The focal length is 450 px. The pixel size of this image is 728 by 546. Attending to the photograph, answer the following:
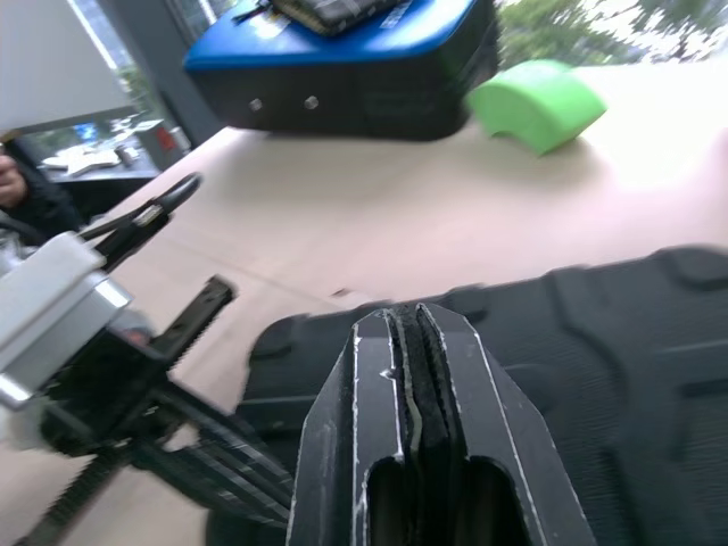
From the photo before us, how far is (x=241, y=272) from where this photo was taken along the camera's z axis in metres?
0.39

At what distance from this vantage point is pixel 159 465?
0.17 meters

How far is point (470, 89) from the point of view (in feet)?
1.39

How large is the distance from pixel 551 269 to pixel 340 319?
130mm

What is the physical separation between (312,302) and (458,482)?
27.0 cm

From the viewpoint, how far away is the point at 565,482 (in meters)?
0.06

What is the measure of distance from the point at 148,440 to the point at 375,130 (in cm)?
36.5

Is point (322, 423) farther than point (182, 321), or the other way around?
point (182, 321)

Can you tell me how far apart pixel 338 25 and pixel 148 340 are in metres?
0.35

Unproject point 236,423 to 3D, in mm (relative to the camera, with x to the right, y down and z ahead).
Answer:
(-50, 61, 184)

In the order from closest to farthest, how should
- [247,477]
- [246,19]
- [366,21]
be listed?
[247,477]
[366,21]
[246,19]

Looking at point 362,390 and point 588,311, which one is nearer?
point 362,390

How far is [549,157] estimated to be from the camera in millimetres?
357

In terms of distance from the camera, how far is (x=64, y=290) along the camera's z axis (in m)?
0.15

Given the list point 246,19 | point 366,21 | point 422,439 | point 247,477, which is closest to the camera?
point 422,439

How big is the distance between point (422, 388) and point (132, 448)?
0.488 feet

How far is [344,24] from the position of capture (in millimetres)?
414

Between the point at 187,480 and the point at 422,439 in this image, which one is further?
the point at 187,480

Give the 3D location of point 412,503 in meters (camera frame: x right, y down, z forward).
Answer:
(0.007, 0.031, 0.060)

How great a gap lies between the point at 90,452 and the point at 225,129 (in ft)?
1.93

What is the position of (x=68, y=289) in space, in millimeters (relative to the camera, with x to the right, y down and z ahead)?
(-95, 4, 148)

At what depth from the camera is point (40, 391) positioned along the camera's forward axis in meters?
0.15

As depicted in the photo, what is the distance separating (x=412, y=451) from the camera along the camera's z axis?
0.06m
